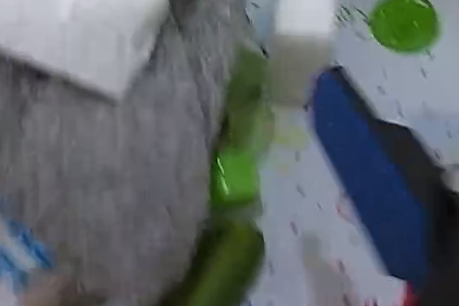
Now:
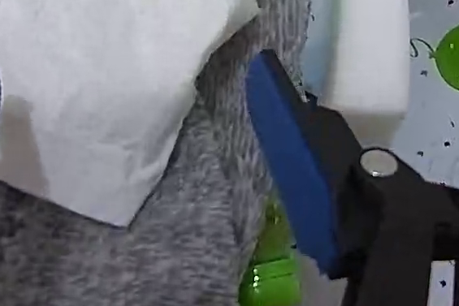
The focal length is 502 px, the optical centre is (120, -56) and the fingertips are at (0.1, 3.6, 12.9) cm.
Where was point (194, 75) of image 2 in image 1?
out of view
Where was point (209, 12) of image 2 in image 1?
out of view
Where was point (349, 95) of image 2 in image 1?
[288, 47]
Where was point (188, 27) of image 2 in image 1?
out of view
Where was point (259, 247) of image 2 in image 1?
[224, 135]
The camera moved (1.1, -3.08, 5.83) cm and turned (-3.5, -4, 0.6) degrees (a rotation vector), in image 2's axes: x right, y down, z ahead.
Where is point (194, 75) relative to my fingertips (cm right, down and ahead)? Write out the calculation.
In image 1: out of view, so can't triangulate
Depth by eye ≈ 13.6 cm
Right of the camera ≈ 2.1 cm
Down from the camera ≈ 3.7 cm
Offset = (right, down, depth) − fingertips = (2.1, 3.7, 13.6) − (0.1, 3.6, 12.9) = (2.0, 0.1, 0.7) cm
Between the fingers? maybe
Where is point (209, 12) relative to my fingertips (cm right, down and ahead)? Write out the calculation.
In image 1: out of view, so can't triangulate
Depth by eye ≈ 14.7 cm
Right of the camera = (x − centre x) × depth ÷ focal length = (209 − 120) × 14.7 ÷ 502 = 2.6 cm
Down from the camera = (y − centre y) × depth ÷ focal length = (12 − (-56)) × 14.7 ÷ 502 = 2.0 cm
Offset = (right, down, depth) − fingertips = (2.6, 2.0, 14.7) − (0.1, 3.6, 12.9) = (2.5, -1.6, 1.8) cm
Between the fingers? no
